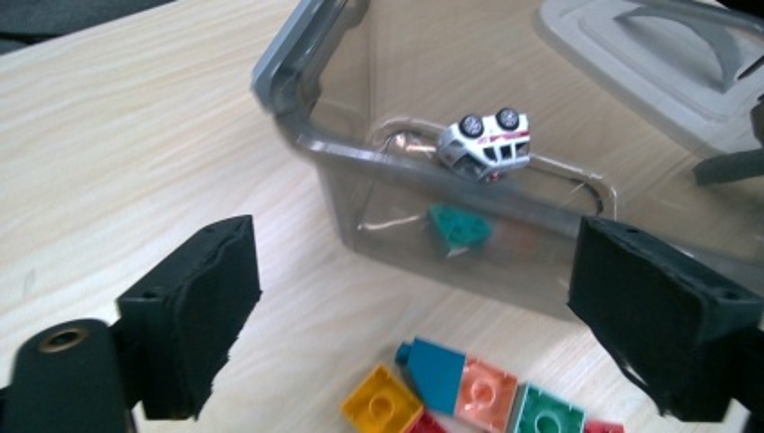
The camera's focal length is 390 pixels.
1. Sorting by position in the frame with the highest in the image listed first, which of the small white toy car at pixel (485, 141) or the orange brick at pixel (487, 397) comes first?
the small white toy car
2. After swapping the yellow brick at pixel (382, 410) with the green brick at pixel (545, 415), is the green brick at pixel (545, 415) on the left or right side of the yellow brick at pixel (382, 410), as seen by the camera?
left
